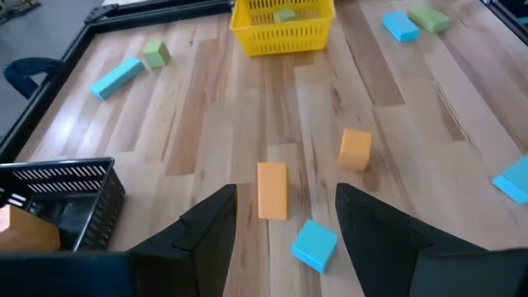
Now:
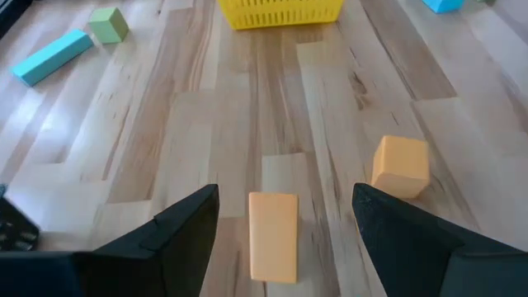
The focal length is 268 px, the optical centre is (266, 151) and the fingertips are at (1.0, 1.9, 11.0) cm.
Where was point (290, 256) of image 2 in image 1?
[282, 202]
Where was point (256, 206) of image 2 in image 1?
[262, 172]
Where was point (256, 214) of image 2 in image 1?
[262, 176]
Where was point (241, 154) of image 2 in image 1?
[253, 145]
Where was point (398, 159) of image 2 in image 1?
[353, 144]
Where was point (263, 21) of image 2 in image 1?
[270, 50]
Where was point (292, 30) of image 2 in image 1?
[291, 56]
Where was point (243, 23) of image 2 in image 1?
[255, 51]
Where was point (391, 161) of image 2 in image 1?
[348, 144]
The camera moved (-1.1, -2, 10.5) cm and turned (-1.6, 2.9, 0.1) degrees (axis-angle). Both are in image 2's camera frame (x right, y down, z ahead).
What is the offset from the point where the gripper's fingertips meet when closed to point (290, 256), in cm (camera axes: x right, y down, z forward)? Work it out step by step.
Match in image 1: (282, 202)
Lens distortion: small
Without the rotation = (282, 202) rotated by (1.6, -2.9, -0.1) degrees = (268, 194)
Shift in y = 194 − 256 = -62 px
Pixels from centre = 194 − 151 = 43 px
Depth = (focal length × move down − pixels from centre × move ahead) ÷ shift = (268 × (-2) − 43 × 10.5) ÷ (-62) = (-536 − 451.5) ÷ (-62) = -987.5 ÷ (-62) = 15.9 cm
Right of the camera = (x − centre x) × depth ÷ focal length = (290 − 266) × 15.9 ÷ 268 = 1.4 cm
Down from the camera = (y − centre y) × depth ÷ focal length = (256 − 151) × 15.9 ÷ 268 = 6.2 cm
Offset = (right, down, depth) − fingertips = (1.4, 6.2, 15.9) − (1.0, 1.9, 11.0) = (0.4, 4.3, 4.9) cm
If I closed now, would that point be between the fingertips? no
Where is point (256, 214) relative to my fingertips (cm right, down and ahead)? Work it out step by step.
Match in image 1: (262, 176)
Lens distortion: small
Without the rotation = (262, 176) rotated by (1.6, -2.9, -0.1) degrees = (248, 169)
Shift in y = 169 − 214 = -45 px
Pixels from centre = 169 − 151 = 18 px
Depth = (focal length × move down − pixels from centre × move ahead) ÷ shift = (268 × (-2) − 18 × 10.5) ÷ (-45) = (-536 − 189) ÷ (-45) = -725 ÷ (-45) = 16.1 cm
Right of the camera = (x − centre x) × depth ÷ focal length = (256 − 266) × 16.1 ÷ 268 = -0.6 cm
Down from the camera = (y − centre y) × depth ÷ focal length = (214 − 151) × 16.1 ÷ 268 = 3.8 cm
Offset = (right, down, depth) − fingertips = (-0.6, 3.8, 16.1) − (1.0, 1.9, 11.0) = (-1.6, 1.9, 5.1) cm
If I closed now, would that point be between the fingertips? no
